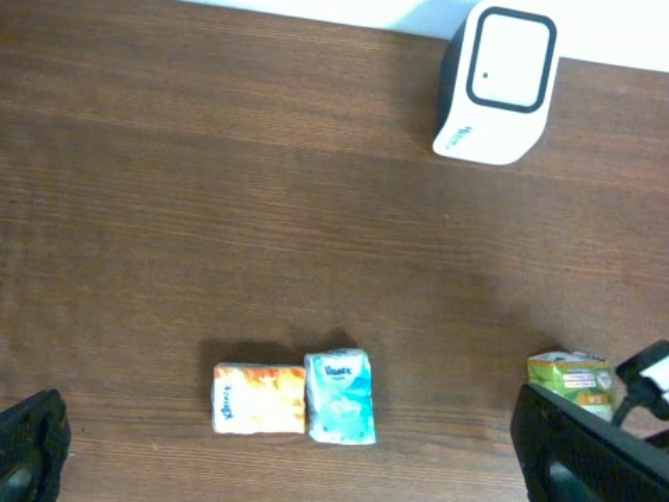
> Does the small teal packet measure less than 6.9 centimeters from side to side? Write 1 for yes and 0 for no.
1
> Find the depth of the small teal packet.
37.1 centimeters
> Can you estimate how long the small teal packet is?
7.3 centimeters
